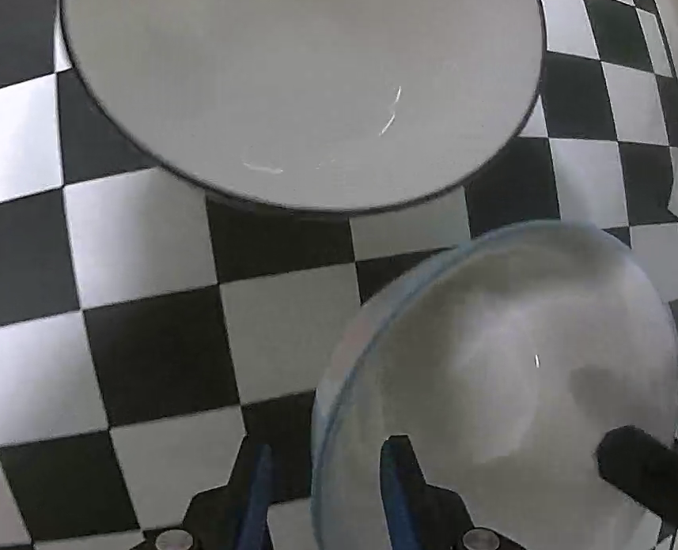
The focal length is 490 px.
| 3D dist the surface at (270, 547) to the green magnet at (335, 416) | not in view |
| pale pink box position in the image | not in this picture |
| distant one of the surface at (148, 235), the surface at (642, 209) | the surface at (642, 209) |
